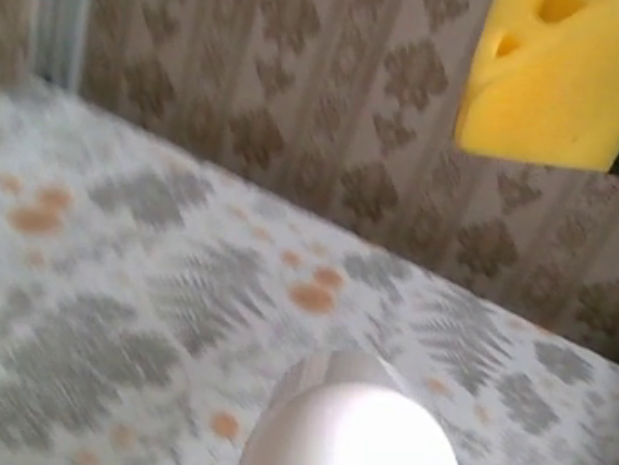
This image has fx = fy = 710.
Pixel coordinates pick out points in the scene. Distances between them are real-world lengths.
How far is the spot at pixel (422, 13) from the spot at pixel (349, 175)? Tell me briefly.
About 184 mm apart.
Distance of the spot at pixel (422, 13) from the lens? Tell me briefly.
Its depth is about 685 mm.
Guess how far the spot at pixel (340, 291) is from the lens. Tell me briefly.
It's 637 mm away.
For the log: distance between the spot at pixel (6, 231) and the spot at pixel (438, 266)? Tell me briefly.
About 437 mm, straight-line.
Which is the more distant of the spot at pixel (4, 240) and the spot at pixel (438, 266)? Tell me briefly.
The farther one is the spot at pixel (438, 266).
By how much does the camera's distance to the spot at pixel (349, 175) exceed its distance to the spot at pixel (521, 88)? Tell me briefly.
The spot at pixel (349, 175) is 644 mm farther back.
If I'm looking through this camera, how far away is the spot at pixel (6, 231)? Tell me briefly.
570 mm from the camera.
